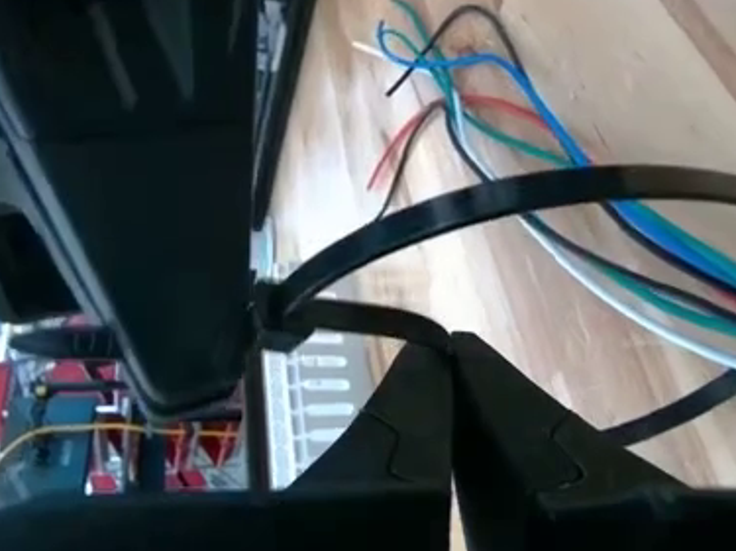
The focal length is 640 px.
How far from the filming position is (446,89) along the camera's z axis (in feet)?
0.77

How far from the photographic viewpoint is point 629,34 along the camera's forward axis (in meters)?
0.14

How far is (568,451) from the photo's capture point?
0.06m

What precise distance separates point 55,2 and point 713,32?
112 millimetres

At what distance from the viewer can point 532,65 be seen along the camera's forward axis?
6.92 inches

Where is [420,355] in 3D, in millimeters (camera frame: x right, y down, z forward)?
(8, 12, 93)

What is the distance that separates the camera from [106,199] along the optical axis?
9.0 centimetres

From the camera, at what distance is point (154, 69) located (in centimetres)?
9.2

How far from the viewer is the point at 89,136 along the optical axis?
0.09 meters

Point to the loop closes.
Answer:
[275, 304]

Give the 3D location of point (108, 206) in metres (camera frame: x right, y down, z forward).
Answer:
(-0.036, -0.010, 0.091)

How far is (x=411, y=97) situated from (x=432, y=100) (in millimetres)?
25

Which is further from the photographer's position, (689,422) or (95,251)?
(689,422)

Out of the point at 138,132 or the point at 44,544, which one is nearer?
the point at 44,544

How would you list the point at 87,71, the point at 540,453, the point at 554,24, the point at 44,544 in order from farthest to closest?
the point at 554,24
the point at 87,71
the point at 540,453
the point at 44,544

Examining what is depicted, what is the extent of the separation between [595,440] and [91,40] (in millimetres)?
83

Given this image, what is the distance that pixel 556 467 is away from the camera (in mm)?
62
